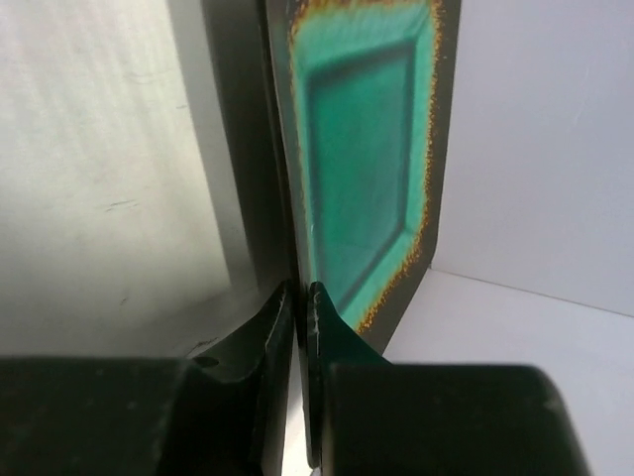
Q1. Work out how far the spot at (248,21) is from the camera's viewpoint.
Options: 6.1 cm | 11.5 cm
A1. 11.5 cm

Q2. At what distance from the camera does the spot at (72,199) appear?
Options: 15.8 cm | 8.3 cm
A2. 8.3 cm

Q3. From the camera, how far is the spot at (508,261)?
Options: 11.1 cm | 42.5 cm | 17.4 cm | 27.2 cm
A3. 42.5 cm

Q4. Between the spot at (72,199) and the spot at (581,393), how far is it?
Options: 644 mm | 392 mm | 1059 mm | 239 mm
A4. 392 mm

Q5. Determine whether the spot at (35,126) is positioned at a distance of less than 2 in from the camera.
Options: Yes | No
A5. No

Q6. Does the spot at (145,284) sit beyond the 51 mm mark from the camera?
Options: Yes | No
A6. Yes

